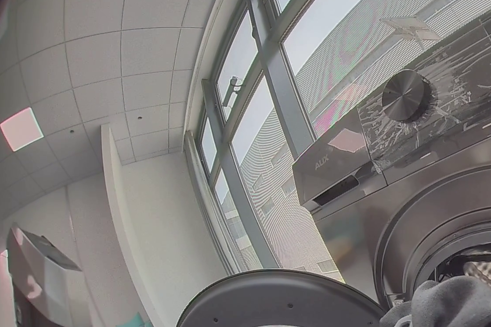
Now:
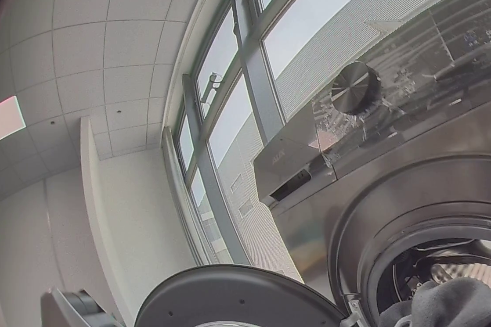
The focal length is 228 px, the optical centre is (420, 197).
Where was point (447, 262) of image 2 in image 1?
[478, 260]
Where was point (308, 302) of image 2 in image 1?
[355, 303]
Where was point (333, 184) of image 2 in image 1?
[383, 190]
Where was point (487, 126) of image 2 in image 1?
out of view
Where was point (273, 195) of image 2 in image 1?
[316, 199]
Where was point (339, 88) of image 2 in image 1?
[390, 96]
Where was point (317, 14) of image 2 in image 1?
[336, 15]
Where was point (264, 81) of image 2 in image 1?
[285, 83]
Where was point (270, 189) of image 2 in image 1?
[313, 194]
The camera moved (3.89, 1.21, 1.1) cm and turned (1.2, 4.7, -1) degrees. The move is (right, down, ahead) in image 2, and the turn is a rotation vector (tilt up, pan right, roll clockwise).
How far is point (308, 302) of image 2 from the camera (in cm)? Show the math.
Same point in image 1: (355, 303)
Lens distortion: too large to triangulate
Estimated depth ≈ 30.9 cm
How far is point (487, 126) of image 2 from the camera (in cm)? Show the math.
Same point in image 1: out of view, so can't triangulate
Estimated depth ≈ 19.8 cm
